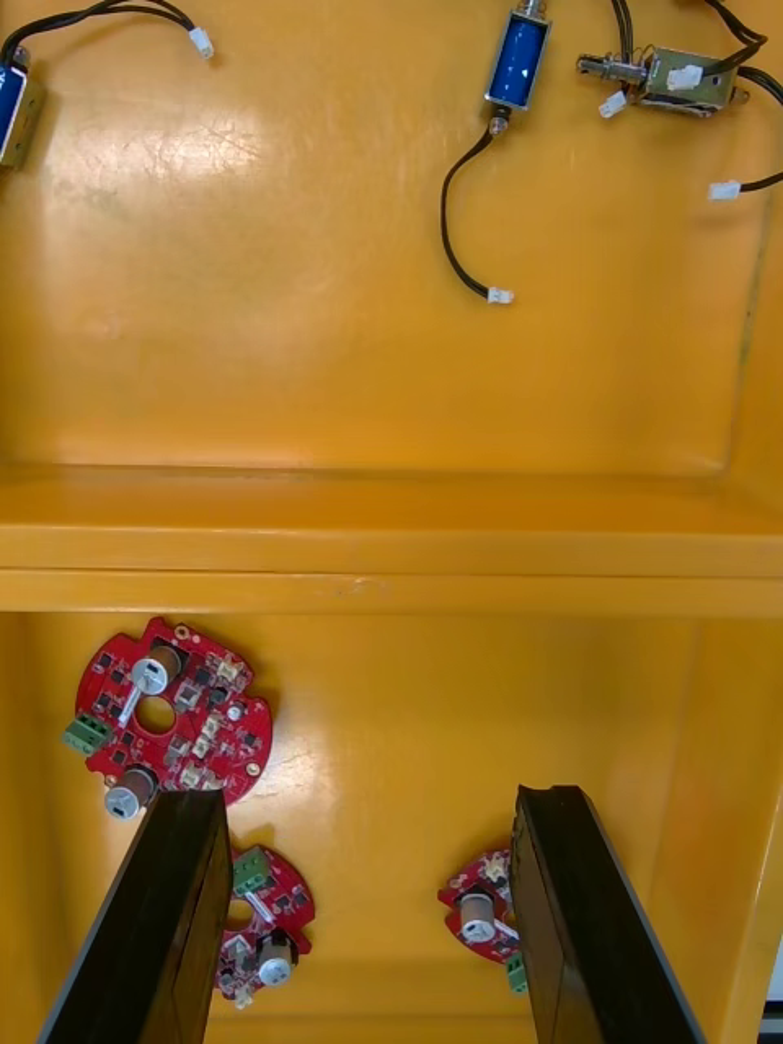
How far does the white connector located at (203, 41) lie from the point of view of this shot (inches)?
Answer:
approximately 8.4 in
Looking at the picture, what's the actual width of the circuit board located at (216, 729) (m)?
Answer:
approximately 0.091 m
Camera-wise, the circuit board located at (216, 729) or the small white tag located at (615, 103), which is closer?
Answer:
the small white tag
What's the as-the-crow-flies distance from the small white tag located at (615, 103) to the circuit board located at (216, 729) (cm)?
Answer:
approximately 28.7 cm
